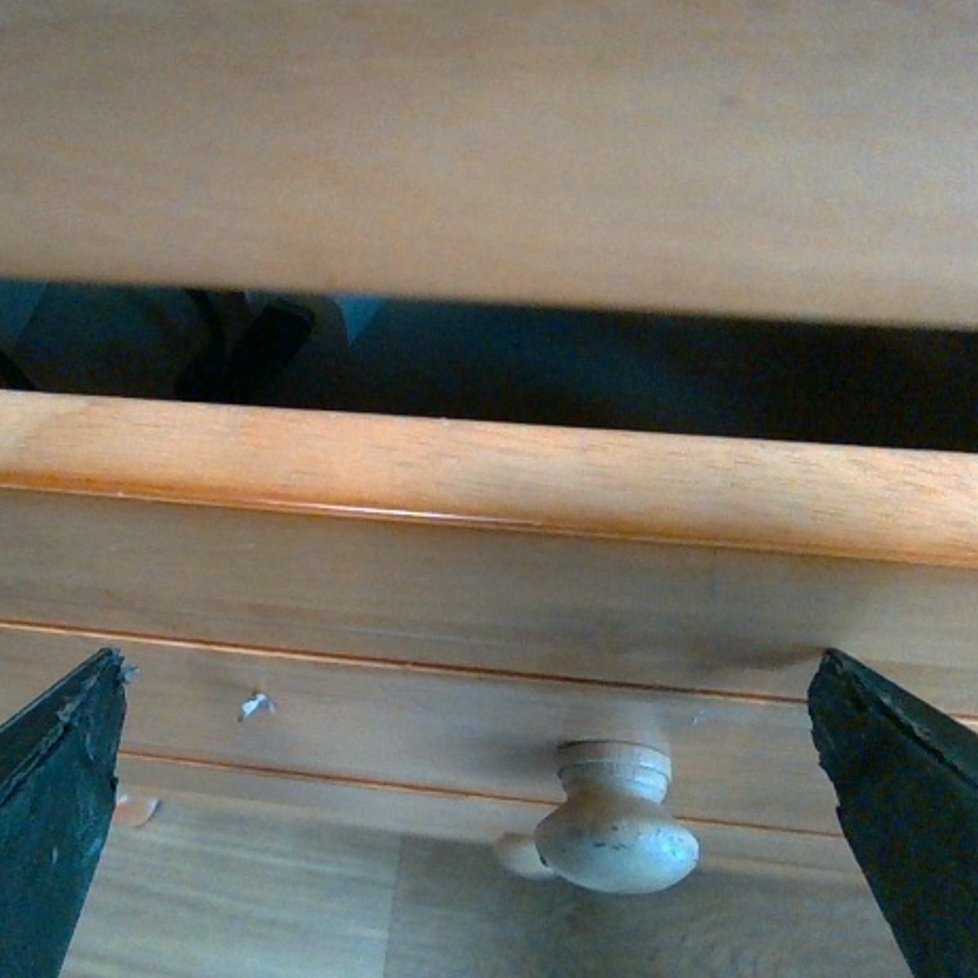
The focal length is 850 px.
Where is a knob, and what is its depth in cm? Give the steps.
Location: (614, 816)
Endpoints: (595, 891), (604, 739)
Apparent span = √((604 - 595)² + (891 - 739)²) = 152 px
Real span ≈ 2.1 cm
Depth = focal length · real span / apparent span = 850 · 2.1 / 152 = 11.7 cm
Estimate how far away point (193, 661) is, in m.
0.124
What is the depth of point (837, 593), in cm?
8.6
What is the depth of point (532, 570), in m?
0.087
